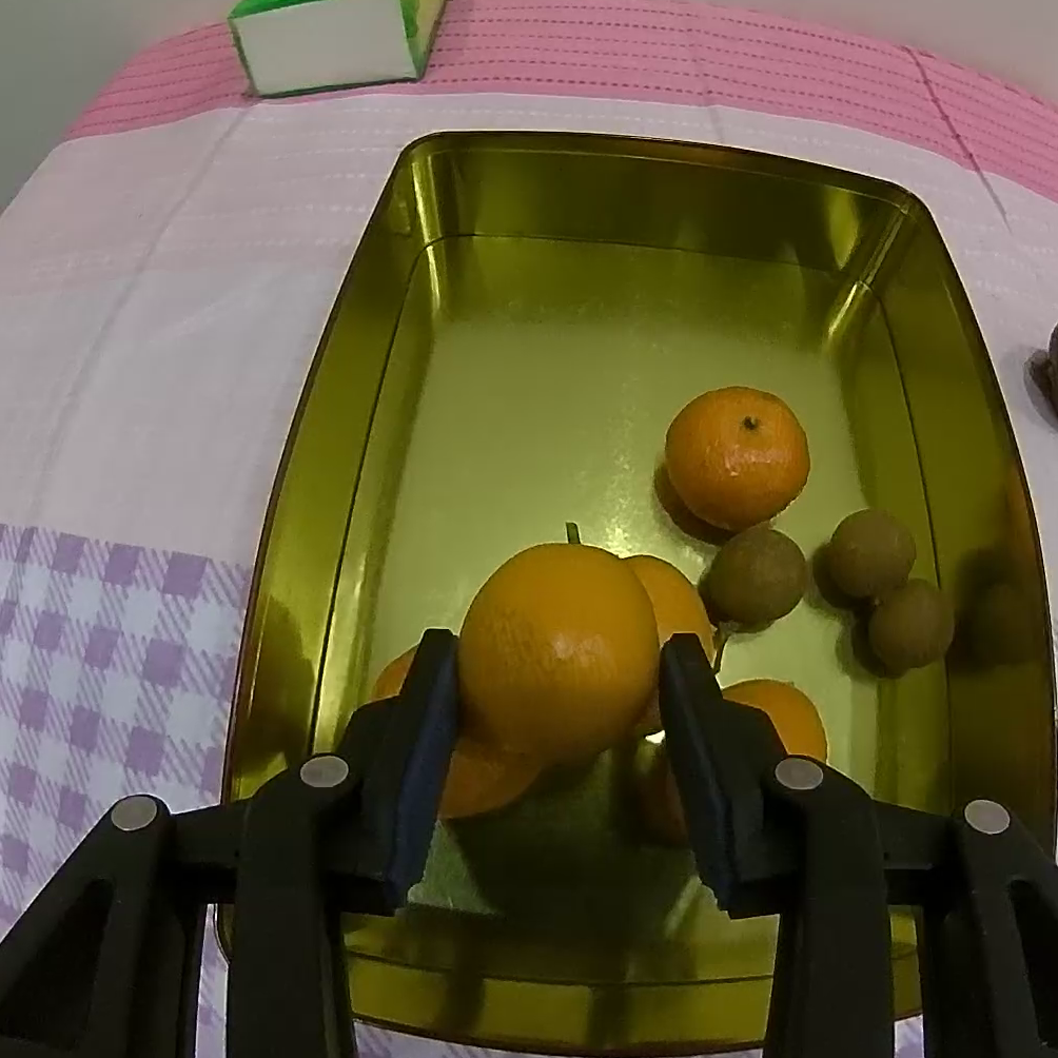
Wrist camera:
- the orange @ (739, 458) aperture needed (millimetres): 37
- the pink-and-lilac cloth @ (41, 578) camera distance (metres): 0.164
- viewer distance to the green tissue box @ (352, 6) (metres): 0.243
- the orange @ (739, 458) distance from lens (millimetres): 157
